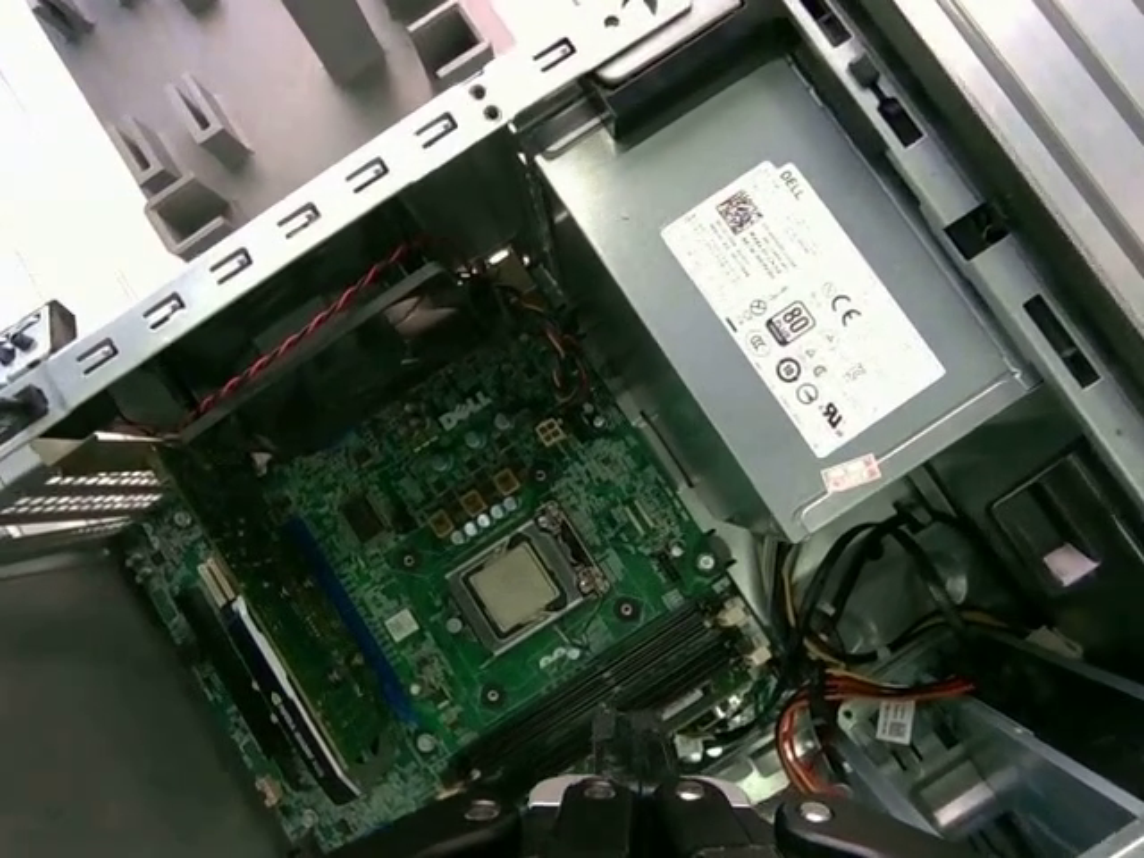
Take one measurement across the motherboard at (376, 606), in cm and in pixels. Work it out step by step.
Physical span: about 24.9 cm
Edge pixels: (194, 668), (679, 503)
Apparent span = sqrt((679 - 194)^2 + (668 - 503)^2) = 512 px
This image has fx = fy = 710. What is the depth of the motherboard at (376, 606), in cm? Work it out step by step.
Depth = focal length * physical span / apparent span = 710 * 24.9 / 512 = 34.5 cm
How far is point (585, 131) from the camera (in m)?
0.201
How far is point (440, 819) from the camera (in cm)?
10.0
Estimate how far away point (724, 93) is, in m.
0.200
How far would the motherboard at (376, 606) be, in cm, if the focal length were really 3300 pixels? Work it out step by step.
Depth = focal length * physical span / apparent span = 3300 * 24.9 / 512 = 160.5 cm
